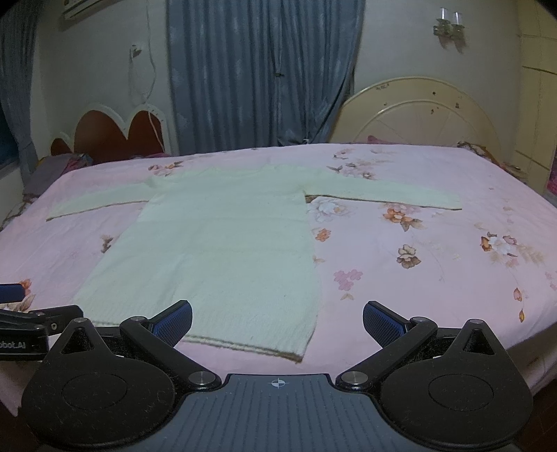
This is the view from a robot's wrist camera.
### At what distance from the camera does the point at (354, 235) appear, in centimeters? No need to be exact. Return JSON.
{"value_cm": 43}

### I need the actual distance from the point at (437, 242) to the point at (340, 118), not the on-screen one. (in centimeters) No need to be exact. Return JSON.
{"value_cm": 168}

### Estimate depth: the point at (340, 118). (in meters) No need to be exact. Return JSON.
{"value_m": 1.77}

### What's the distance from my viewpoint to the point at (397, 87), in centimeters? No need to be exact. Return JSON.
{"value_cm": 161}

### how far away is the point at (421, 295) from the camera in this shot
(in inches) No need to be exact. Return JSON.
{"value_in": 12}

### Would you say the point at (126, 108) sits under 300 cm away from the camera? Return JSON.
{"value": true}

